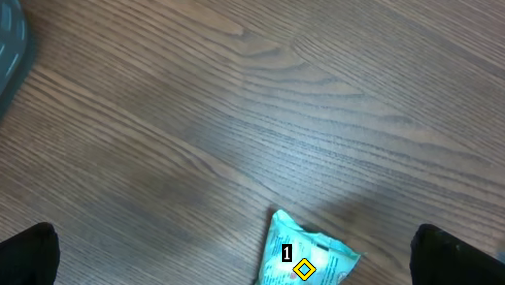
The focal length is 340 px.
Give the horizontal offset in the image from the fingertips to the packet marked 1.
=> Should be 2.5 inches right.
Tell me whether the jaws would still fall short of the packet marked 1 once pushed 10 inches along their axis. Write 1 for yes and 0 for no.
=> 0
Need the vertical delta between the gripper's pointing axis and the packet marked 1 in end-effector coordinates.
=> That's 6.5 inches down, gripper frame.
